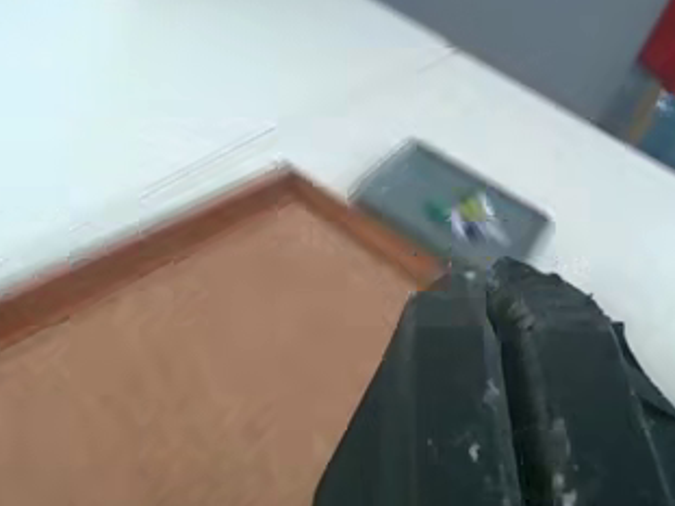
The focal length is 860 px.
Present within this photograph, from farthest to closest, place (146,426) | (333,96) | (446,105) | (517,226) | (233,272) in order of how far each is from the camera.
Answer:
(446,105) > (333,96) > (517,226) > (233,272) > (146,426)

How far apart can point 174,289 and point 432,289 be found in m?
0.221

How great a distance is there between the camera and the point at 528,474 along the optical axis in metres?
0.062

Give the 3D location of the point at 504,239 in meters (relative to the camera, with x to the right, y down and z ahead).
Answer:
(0.085, -0.006, 0.427)

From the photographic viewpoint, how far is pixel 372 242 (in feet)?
1.201

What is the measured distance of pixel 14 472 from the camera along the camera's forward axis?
22.2cm

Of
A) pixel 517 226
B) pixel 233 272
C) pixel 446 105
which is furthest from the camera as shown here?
pixel 446 105

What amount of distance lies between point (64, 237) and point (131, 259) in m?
0.034

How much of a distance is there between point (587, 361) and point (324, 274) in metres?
0.270

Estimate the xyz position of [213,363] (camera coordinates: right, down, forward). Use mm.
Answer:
(-39, 35, 277)

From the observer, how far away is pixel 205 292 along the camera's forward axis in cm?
30.3

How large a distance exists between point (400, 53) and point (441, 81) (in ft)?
0.147

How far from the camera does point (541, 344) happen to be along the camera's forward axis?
70mm

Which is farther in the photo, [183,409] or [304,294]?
[304,294]

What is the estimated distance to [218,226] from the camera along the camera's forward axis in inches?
13.27

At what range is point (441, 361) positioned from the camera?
0.072m

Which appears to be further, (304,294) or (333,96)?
(333,96)

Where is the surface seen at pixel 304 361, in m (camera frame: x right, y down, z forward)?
(-0.010, 0.037, 0.294)

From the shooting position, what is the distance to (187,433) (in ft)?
0.824

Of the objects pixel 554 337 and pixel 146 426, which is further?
pixel 146 426

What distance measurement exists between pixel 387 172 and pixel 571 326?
14.47 inches

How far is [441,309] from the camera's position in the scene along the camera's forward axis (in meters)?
0.081
